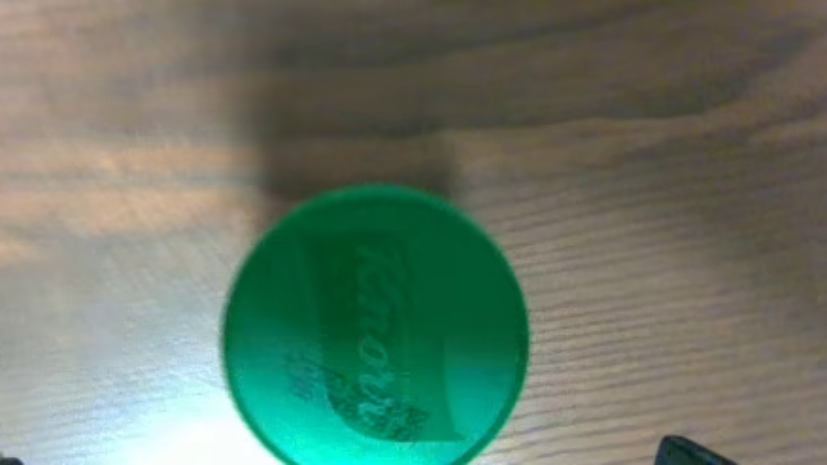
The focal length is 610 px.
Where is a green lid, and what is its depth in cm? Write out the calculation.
Location: (378, 312)
Edge pixels: (268, 448), (482, 234)
Size in the image = sqrt((482 - 268)^2 + (448 - 234)^2) = 303 px
Physical size: about 6.2 cm
Distance from the camera = focal length * physical size / size in the image = 610 * 6.2 / 303 = 12.5 cm
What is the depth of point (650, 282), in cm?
21.1
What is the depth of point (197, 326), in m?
0.210
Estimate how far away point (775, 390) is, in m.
0.213
